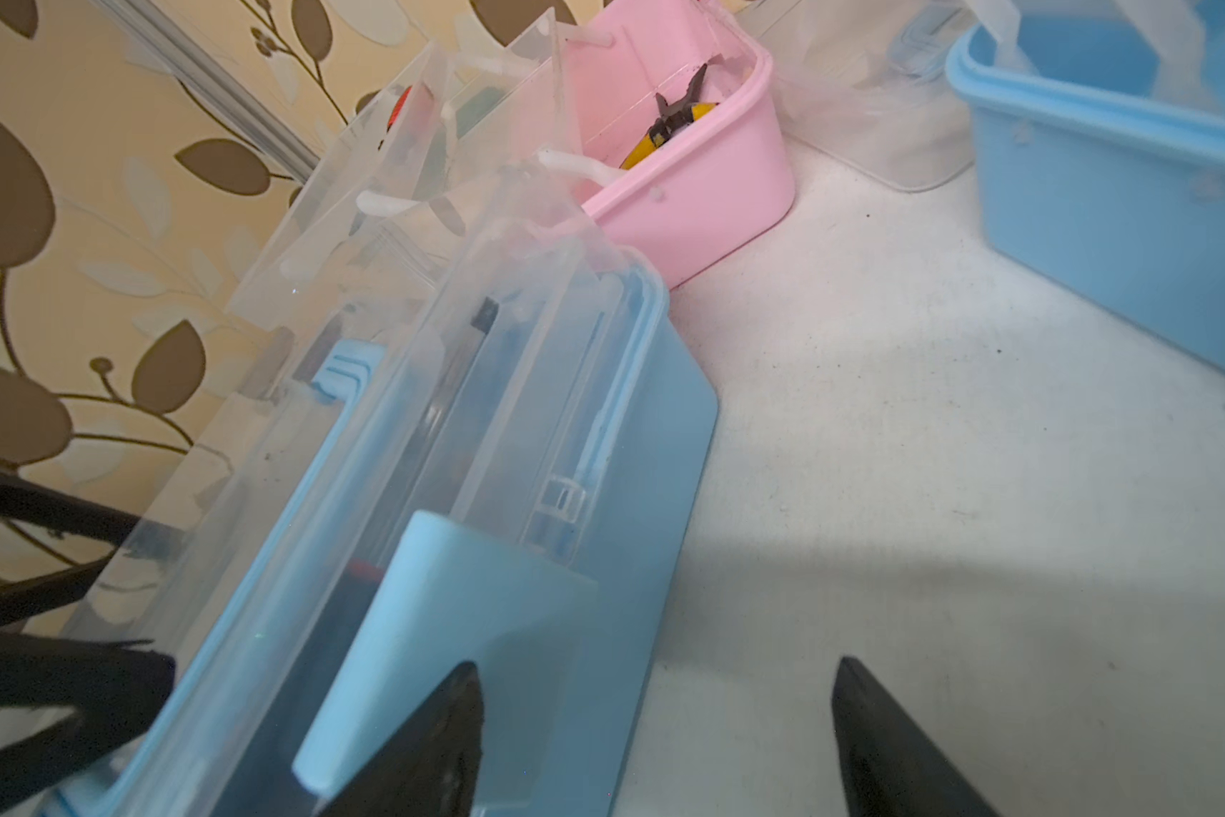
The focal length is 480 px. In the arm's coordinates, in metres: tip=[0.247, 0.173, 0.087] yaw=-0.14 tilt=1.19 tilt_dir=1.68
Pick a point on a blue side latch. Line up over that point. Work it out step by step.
Blue side latch: pixel (462, 593)
Spot straight below the gripper: (771, 741)
Offset right in the image ≈ -0.025 m
Offset up in the image ≈ 0.015 m
Image right, in the arm's axes = (cos(yaw), sin(yaw)) = (cos(-0.14), sin(-0.14)) = (0.990, -0.140)
Image up, in the arm's axes = (-sin(yaw), cos(yaw)) = (0.140, 0.990)
Move = offset right × image right + offset up × image up = -0.025 × (0.990, -0.140) + 0.015 × (0.140, 0.990) = (-0.023, 0.018) m
Goal = tip + move = (0.247, 0.173) + (-0.023, 0.018) = (0.224, 0.191) m
Distance to move = √((-0.023)² + 0.018²) = 0.029 m
Already lined up (within 0.02 m)? 0.029 ≥ 0.02, so no
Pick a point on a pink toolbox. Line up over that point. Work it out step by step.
Pink toolbox: pixel (721, 176)
Spot straight below the gripper: (771, 741)
Offset right in the image ≈ 0.025 m, ignoring height (the point only appears left of the landing spot because of the viewpoint)
Offset up in the image ≈ 0.214 m
Image right, in the arm's axes = (cos(yaw), sin(yaw)) = (cos(-0.14), sin(-0.14)) = (0.990, -0.140)
Image up, in the arm's axes = (-sin(yaw), cos(yaw)) = (0.140, 0.990)
Move = offset right × image right + offset up × image up = 0.025 × (0.990, -0.140) + 0.214 × (0.140, 0.990) = (0.055, 0.208) m
Goal = tip + move = (0.247, 0.173) + (0.055, 0.208) = (0.302, 0.381) m
Distance to move = √(0.055² + 0.208²) = 0.215 m
Already lined up (within 0.02 m)? 0.215 ≥ 0.02, so no
